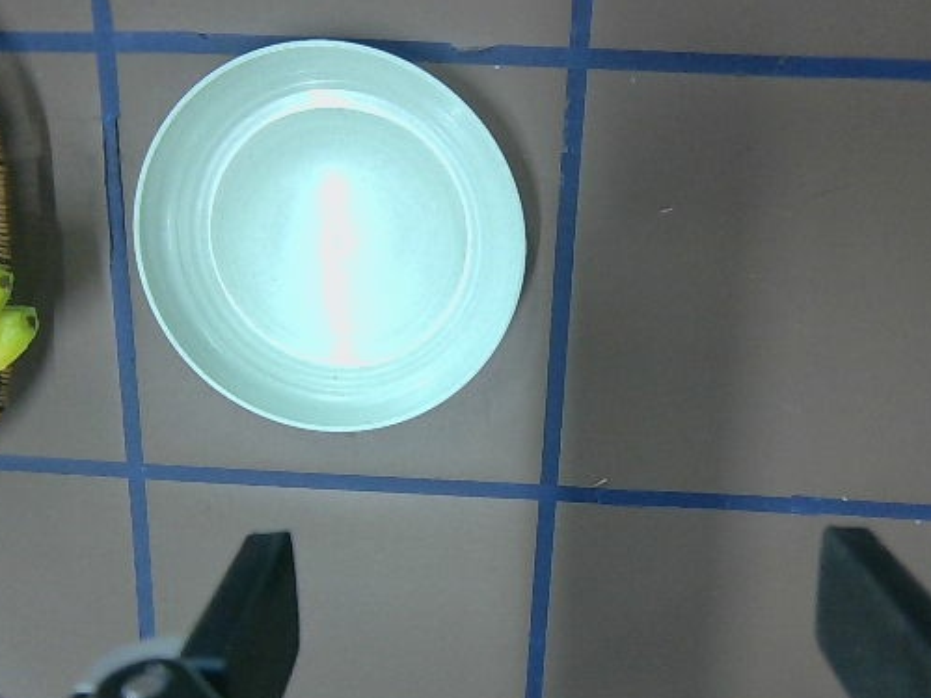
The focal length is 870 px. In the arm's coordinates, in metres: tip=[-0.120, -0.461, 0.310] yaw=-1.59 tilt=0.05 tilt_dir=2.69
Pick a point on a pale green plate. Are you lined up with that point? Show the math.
Pale green plate: pixel (332, 216)
Spot straight below the gripper: (542, 260)
Gap right in the image ≈ -0.107 m
Gap up in the image ≈ 0.025 m
Image right, in the arm's axes = (cos(yaw), sin(yaw)) = (cos(-1.59), sin(-1.59)) = (-0.019, -1.000)
Image up, in the arm's axes = (-sin(yaw), cos(yaw)) = (1.000, -0.019)
Move = gap right × image right + gap up × image up = -0.107 × (-0.019, -1.000) + 0.025 × (1.000, -0.019) = (0.027, 0.107) m
Goal = tip + move = (-0.120, -0.461) + (0.027, 0.107) = (-0.093, -0.354) m
Distance to move = √(0.027² + 0.107²) = 0.110 m
Lined up (within 0.02 m)? 0.110 ≥ 0.02, so no
